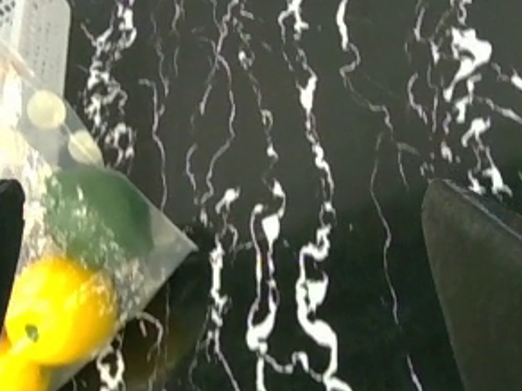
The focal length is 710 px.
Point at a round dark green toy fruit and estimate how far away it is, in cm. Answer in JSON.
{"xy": [97, 214], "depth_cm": 48.9}
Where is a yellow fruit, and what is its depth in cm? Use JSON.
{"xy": [61, 312], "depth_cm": 48.2}
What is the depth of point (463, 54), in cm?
49.2
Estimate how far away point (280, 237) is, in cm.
49.9
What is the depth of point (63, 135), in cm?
51.3
